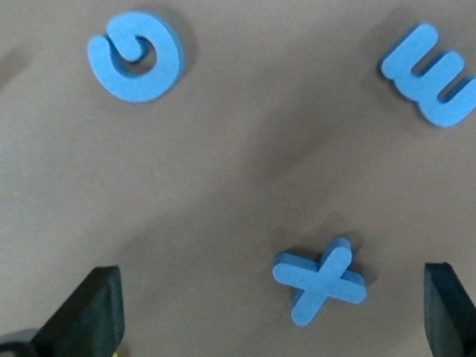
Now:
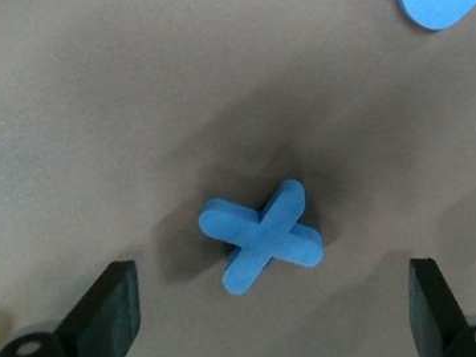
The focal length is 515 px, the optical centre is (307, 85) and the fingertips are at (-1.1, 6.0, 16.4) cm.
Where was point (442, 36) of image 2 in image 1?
[451, 130]
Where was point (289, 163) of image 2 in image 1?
[338, 225]
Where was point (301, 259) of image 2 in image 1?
[350, 298]
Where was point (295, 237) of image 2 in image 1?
[345, 281]
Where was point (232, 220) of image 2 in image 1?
[297, 270]
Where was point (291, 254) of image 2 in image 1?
[342, 294]
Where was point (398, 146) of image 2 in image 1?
[422, 211]
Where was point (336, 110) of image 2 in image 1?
[372, 185]
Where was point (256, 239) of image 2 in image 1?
[315, 283]
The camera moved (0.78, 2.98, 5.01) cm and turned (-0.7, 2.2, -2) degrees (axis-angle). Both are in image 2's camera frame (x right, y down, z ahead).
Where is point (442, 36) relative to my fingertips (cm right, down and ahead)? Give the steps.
Same point in image 1: (451, 130)
Lens distortion: small
Corrected for the turn = (451, 130) rotated by (0.7, -2.2, 2) degrees = (428, 128)
Shift in y = 128 − 36 = 92 px
Pixels from centre = 128 − 85 = 43 px
Depth = (focal length × move down − pixels from centre × move ahead) ÷ shift = (515 × 2.98 − 43 × 5.01) ÷ 92 = (1534.7 − 215.43) ÷ 92 = 1319.27 ÷ 92 = 14.3 cm
Right of the camera = (x − centre x) × depth ÷ focal length = (442 − 307) × 14.3 ÷ 515 = 3.7 cm
Down from the camera = (y − centre y) × depth ÷ focal length = (36 − 85) × 14.3 ÷ 515 = -1.4 cm
From the fingertips = (right, down, depth) − fingertips = (3.7, -1.4, 14.3) − (-1.1, 6.0, 16.4) = (4.8, -7.4, -2.1) cm
Is that point where the fingertips would close? no
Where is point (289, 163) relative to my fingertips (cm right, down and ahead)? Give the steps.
Same point in image 1: (338, 225)
Lens distortion: small
Corrected for the turn = (338, 225) rotated by (0.7, -2.2, 2) degrees = (313, 219)
Shift in y = 219 − 163 = 56 px
Pixels from centre = 219 − 85 = 134 px
Depth = (focal length × move down − pixels from centre × move ahead) ÷ shift = (515 × 2.98 − 134 × 5.01) ÷ 56 = (1534.7 − 671.34) ÷ 56 = 863.36 ÷ 56 = 15.4 cm
Right of the camera = (x − centre x) × depth ÷ focal length = (289 − 307) × 15.4 ÷ 515 = -0.5 cm
Down from the camera = (y − centre y) × depth ÷ focal length = (163 − 85) × 15.4 ÷ 515 = 2.3 cm
From the fingertips = (right, down, depth) − fingertips = (-0.5, 2.3, 15.4) − (-1.1, 6.0, 16.4) = (0.6, -3.7, -1.0) cm
Is that point where the fingertips would close? no
